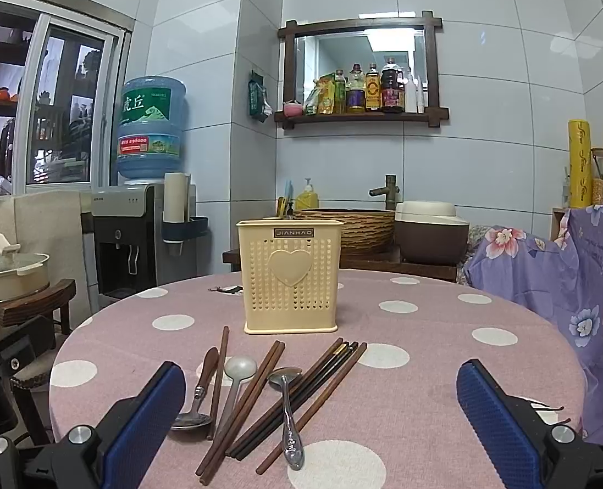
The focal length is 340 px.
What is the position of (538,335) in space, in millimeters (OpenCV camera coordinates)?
(354, 132, 402)

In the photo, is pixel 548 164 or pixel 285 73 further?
pixel 285 73

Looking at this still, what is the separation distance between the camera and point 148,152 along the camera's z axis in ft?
3.523

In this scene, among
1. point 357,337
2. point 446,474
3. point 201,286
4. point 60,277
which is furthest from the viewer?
point 60,277

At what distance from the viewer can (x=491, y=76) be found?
118.9 cm

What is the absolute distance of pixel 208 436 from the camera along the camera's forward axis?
0.776 ft

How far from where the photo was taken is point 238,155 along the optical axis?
1.260m

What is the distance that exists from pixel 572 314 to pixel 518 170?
699 millimetres

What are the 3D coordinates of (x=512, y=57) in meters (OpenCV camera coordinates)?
(0.930, -0.869, 1.134)

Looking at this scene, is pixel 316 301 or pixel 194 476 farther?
pixel 316 301

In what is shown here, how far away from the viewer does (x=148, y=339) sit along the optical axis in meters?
0.426

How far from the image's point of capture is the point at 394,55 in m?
1.331

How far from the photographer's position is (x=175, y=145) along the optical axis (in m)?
1.171

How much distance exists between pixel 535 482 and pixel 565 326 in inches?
39.64

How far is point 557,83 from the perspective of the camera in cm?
107.3

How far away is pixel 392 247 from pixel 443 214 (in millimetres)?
319

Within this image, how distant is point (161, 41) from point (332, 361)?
1570 mm
